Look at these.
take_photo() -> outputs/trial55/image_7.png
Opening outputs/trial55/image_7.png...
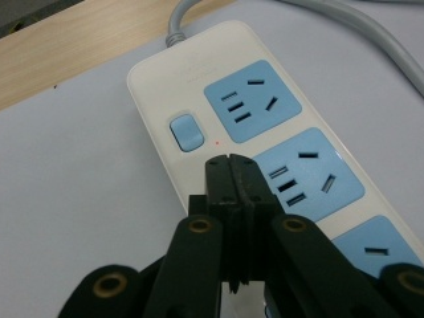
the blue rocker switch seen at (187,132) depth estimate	5.1 inches
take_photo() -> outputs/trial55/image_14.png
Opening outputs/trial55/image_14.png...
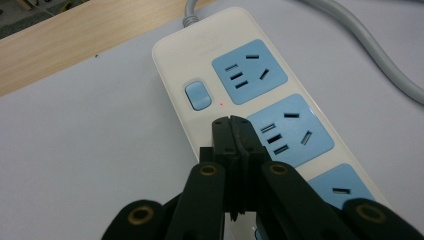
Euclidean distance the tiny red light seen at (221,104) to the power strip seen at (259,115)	0.9 inches
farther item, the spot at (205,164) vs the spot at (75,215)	The spot at (75,215)
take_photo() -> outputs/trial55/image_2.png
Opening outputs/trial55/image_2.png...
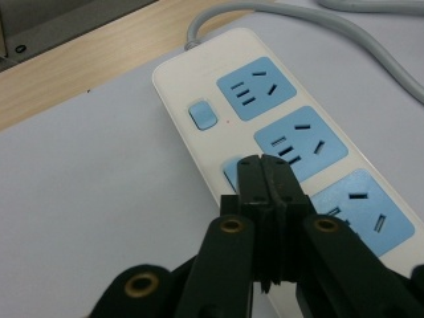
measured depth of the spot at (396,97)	6.7 inches
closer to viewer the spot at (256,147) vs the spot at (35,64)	The spot at (256,147)
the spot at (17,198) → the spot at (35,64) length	6.2 inches
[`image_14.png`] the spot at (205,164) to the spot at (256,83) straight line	2.6 inches
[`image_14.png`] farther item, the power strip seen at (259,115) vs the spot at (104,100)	The spot at (104,100)
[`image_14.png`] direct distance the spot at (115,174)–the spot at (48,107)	3.3 inches
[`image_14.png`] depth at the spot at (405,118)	5.4 inches
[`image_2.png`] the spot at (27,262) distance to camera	6.7 inches
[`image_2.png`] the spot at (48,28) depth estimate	55.5 inches
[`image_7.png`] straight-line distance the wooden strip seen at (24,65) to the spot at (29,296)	7.1 inches
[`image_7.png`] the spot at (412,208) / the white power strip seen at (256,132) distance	3.3 inches
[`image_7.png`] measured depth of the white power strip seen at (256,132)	4.9 inches
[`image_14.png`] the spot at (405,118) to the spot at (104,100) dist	8.2 inches
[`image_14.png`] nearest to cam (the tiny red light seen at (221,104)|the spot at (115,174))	The tiny red light seen at (221,104)
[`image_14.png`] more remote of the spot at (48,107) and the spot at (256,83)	The spot at (48,107)
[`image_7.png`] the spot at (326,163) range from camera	4.6 inches
